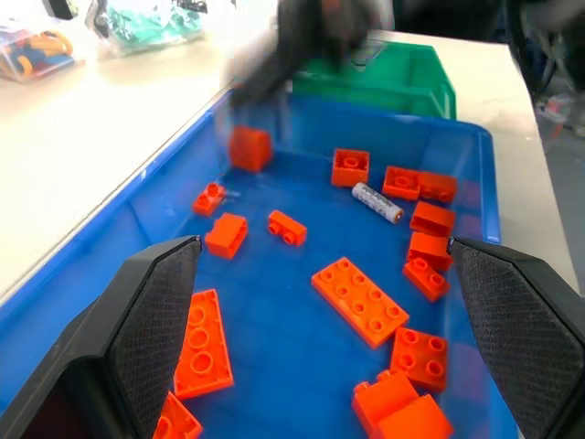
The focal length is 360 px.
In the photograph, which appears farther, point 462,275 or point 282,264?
point 282,264

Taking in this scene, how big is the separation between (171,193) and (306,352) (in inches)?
5.90

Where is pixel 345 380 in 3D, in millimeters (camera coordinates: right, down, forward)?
(31, 89, 202)

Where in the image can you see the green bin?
(393, 81)

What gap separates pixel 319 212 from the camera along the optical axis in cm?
29.9

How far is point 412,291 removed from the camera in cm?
24.4

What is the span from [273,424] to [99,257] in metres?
0.137

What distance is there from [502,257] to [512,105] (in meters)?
0.489

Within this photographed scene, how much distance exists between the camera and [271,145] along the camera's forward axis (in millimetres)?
344

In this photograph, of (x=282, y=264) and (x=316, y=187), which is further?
(x=316, y=187)

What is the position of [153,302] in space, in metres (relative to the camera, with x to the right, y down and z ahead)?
(-0.027, 0.015, 0.069)

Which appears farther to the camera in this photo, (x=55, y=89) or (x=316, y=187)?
(x=55, y=89)

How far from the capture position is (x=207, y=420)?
18.6 centimetres

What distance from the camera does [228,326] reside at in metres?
0.224

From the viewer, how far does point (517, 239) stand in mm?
287

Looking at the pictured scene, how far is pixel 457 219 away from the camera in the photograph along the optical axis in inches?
10.76

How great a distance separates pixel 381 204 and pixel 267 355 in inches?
5.91

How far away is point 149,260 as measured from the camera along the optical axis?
0.075m
